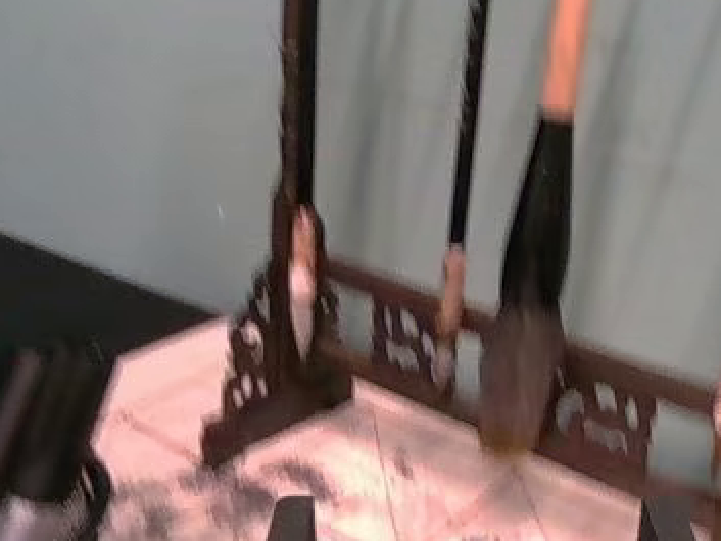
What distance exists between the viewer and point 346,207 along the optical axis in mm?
512

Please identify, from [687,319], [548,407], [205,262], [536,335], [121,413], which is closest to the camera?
[536,335]

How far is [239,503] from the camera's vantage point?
15.09 inches

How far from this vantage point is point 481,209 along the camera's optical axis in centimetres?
45.2

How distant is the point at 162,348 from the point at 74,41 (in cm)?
26.3

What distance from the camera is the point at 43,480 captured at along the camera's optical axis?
23.8 centimetres

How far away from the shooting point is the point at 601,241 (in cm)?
41.2

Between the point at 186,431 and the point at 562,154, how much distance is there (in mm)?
262

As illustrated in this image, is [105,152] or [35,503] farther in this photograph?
[105,152]

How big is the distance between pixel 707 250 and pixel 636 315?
0.170 ft

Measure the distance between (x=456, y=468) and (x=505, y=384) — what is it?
0.12 m

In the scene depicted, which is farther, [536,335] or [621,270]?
[621,270]

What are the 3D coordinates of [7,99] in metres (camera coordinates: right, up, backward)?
(-0.296, 0.145, -0.706)

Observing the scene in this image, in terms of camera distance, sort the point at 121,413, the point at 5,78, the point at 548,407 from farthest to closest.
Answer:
the point at 5,78
the point at 121,413
the point at 548,407

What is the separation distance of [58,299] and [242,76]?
217 millimetres

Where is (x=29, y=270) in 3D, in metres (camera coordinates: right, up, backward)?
(-0.260, 0.000, -0.663)

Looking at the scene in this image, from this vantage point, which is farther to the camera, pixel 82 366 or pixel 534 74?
pixel 534 74

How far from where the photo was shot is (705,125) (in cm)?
36.7

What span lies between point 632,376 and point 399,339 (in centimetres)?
11.6

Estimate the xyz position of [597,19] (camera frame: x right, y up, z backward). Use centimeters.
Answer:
(11.7, 12.4, -38.7)

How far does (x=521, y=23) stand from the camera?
0.41 metres

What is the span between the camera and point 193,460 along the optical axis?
416 mm

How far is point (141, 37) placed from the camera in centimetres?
59.1
